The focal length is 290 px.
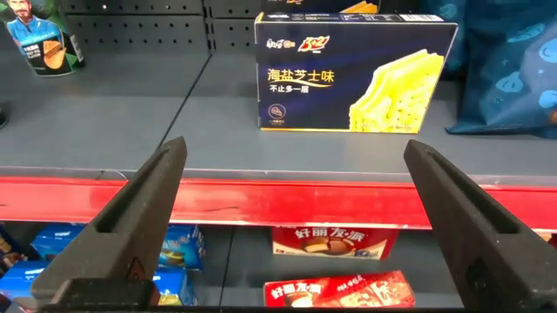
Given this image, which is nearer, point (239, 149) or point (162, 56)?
point (239, 149)

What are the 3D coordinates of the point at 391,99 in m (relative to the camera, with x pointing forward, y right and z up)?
(0.263, 0.105, 0.053)

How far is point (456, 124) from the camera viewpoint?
285 mm

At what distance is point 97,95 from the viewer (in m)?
0.361

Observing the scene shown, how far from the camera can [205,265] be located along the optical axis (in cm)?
60.7

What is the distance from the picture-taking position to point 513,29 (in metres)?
0.264

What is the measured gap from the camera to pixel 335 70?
0.249 meters

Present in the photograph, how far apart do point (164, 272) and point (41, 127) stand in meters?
0.285

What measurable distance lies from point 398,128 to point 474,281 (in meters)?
0.221

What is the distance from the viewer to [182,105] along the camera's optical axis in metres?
0.335

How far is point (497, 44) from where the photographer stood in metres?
0.275

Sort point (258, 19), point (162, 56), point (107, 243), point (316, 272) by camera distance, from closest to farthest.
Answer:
point (107, 243), point (258, 19), point (162, 56), point (316, 272)

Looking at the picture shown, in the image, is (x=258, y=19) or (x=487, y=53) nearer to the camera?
(x=258, y=19)

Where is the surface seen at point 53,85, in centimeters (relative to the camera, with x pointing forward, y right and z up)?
(38.7, -30.7, 9.7)

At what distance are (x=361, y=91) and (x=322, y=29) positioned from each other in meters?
0.067

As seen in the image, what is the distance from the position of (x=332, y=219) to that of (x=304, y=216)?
0.079ft

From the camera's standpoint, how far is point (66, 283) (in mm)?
60

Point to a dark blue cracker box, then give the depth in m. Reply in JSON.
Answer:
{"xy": [355, 74], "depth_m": 0.250}
